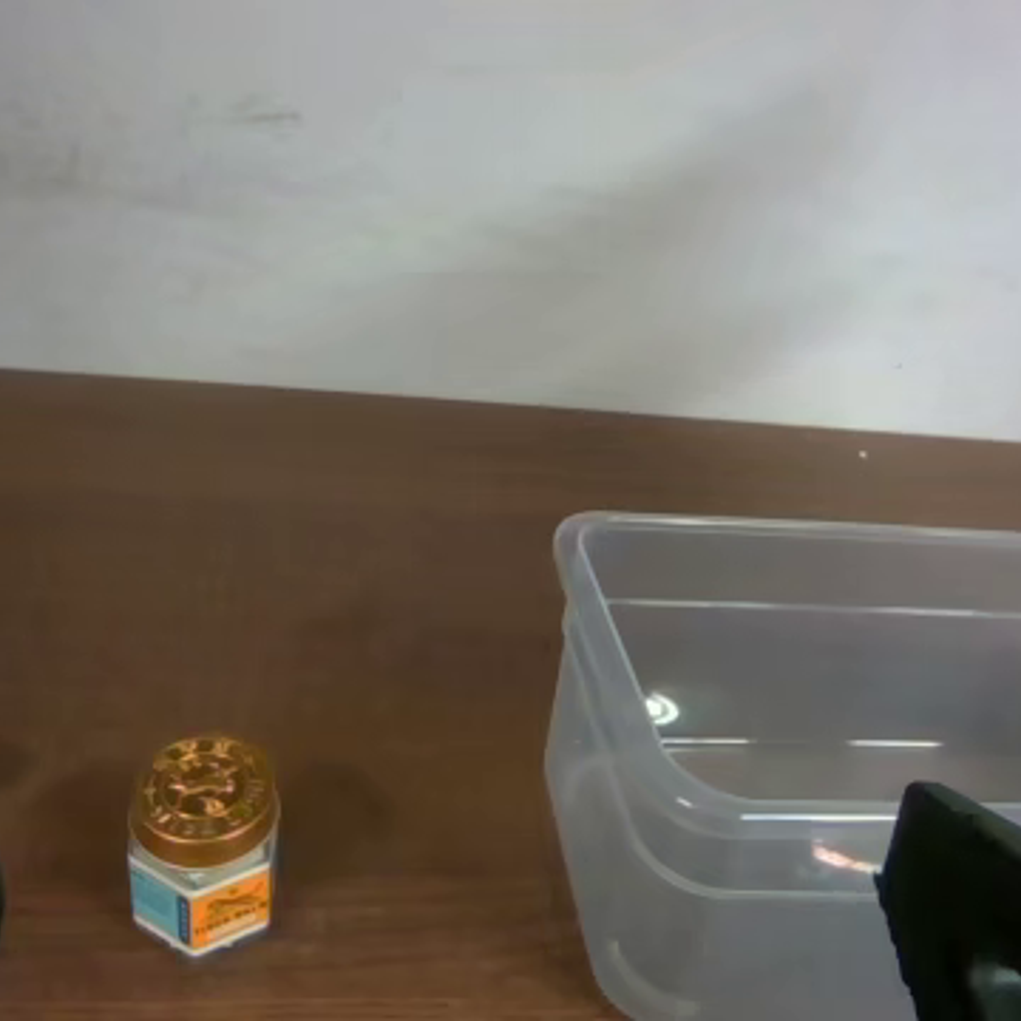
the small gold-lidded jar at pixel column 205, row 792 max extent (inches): 2.3
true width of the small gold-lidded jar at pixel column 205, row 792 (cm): 3.8
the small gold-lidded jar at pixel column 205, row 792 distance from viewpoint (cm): 24.6
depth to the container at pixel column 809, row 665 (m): 0.348
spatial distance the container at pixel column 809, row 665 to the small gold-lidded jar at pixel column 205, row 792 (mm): 226
